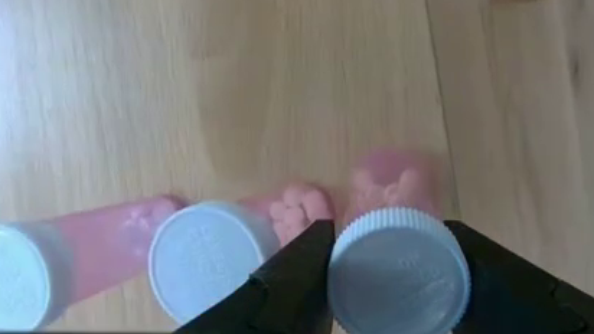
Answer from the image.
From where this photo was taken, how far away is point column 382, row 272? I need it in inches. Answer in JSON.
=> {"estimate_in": 3.2}
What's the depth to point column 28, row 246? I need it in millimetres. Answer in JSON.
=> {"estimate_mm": 111}
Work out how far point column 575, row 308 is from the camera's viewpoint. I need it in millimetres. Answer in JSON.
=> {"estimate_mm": 62}
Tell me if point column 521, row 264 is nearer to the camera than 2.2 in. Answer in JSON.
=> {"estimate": false}
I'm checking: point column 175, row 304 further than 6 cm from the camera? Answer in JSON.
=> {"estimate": true}
